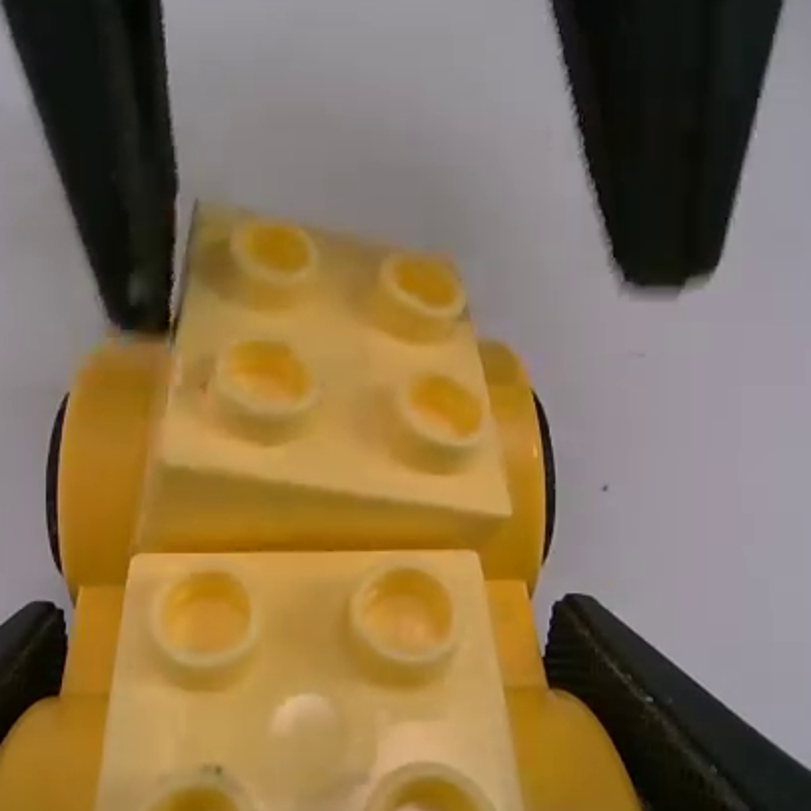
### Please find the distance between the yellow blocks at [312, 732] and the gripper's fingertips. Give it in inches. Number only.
1.5

